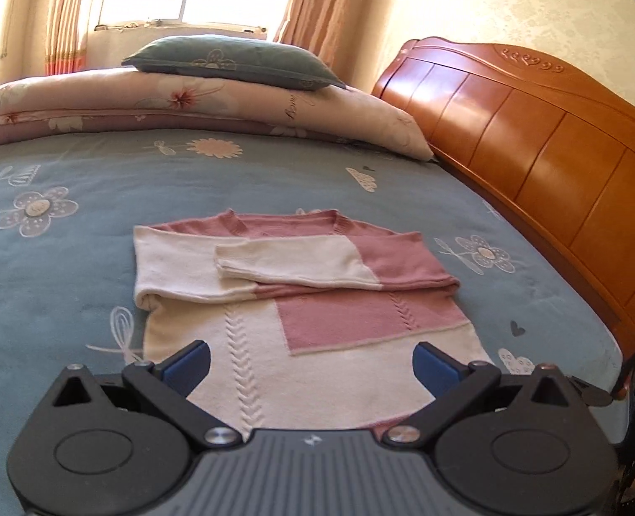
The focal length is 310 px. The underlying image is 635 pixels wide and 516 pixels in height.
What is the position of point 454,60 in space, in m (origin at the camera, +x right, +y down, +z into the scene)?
(0.653, -0.948, 1.168)

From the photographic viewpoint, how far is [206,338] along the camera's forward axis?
0.308m

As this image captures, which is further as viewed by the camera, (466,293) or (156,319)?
(466,293)

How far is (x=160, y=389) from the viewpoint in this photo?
77 mm

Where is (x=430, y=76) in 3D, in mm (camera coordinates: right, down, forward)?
(559, -906, 1291)

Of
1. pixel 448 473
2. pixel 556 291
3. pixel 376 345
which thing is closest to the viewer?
pixel 448 473

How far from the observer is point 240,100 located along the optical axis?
81.3 cm

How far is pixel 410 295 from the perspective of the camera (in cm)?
45.1

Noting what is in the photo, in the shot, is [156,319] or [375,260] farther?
[375,260]

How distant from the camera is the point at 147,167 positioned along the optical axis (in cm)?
58.1

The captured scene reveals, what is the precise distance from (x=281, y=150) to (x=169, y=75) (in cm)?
43.3

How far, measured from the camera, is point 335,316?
385 mm

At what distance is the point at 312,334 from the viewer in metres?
0.351

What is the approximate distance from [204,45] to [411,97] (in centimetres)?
103.5

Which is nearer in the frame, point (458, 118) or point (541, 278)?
point (541, 278)

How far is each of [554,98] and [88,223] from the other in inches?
53.04

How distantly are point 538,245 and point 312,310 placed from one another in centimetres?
82.0

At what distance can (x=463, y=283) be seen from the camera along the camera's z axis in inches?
20.91

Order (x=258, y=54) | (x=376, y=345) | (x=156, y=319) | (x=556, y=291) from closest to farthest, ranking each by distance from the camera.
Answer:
(x=156, y=319) < (x=376, y=345) < (x=556, y=291) < (x=258, y=54)

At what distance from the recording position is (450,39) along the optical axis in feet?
4.056

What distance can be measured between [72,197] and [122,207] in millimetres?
125

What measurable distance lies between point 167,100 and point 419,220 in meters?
0.758

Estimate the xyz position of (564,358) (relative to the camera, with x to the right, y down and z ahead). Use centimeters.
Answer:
(46.8, 18.2, 42.8)
